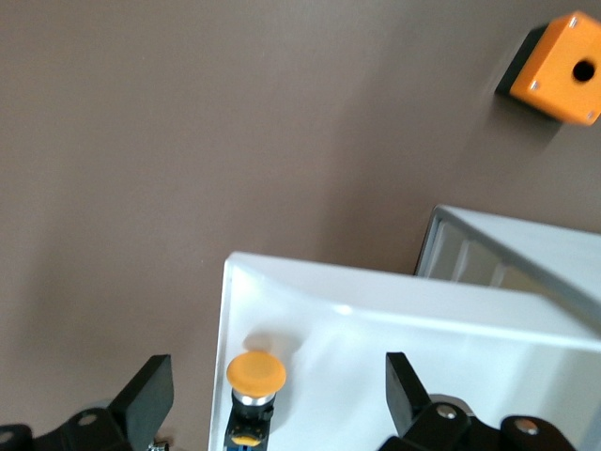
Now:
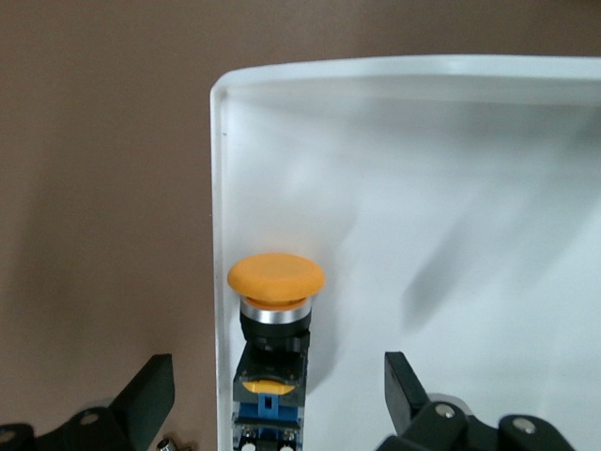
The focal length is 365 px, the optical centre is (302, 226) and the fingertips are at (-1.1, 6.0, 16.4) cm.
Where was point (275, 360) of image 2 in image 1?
[251, 423]
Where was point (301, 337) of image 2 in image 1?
[268, 412]
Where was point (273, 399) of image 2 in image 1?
[248, 447]
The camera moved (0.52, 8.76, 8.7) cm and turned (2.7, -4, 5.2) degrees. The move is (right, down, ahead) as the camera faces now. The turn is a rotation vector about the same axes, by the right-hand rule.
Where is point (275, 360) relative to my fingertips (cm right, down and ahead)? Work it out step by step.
Match in image 1: (251, 423)
Lens distortion: small
With the camera's turn undone = (251, 423) rotated by (-2.7, 4, -5.2) degrees = (295, 447)
Disparity in y = 447 - 360 = 87 px
Pixels from centre = 447 - 226 = 221 px
Depth = (focal length * move down - pixels from centre * move ahead) / disparity = (365 * 8.76 - 221 * 8.7) / 87 = (3197.4 - 1922.7) / 87 = 1274.7 / 87 = 14.7 cm
Right of the camera = (x - centre x) * depth / focal length = (275 - 302) * 14.7 / 365 = -1.1 cm
Down from the camera = (y - centre y) * depth / focal length = (360 - 226) * 14.7 / 365 = 5.4 cm
From the fingertips = (right, down, depth) - fingertips = (-1.1, 5.4, 14.7) - (-1.1, 6.0, 16.4) = (0.0, -0.6, -1.7) cm
Between the fingers? yes
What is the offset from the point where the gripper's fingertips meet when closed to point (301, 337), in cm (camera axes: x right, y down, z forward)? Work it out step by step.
Match in image 1: (268, 412)
Lens distortion: small
With the camera's turn undone = (268, 412) rotated by (-2.7, 4, -5.2) degrees = (311, 435)
Disparity in y = 435 - 337 = 98 px
Pixels from centre = 435 - 226 = 209 px
Depth = (focal length * move down - pixels from centre * move ahead) / disparity = (365 * 8.76 - 209 * 8.7) / 98 = (3197.4 - 1818.3) / 98 = 1379.1 / 98 = 14.1 cm
Right of the camera = (x - centre x) * depth / focal length = (301 - 302) * 14.1 / 365 = 0.0 cm
Down from the camera = (y - centre y) * depth / focal length = (337 - 226) * 14.1 / 365 = 4.3 cm
From the fingertips = (right, down, depth) - fingertips = (0.0, 4.3, 14.1) - (-1.1, 6.0, 16.4) = (1.1, -1.7, -2.3) cm
Between the fingers? no
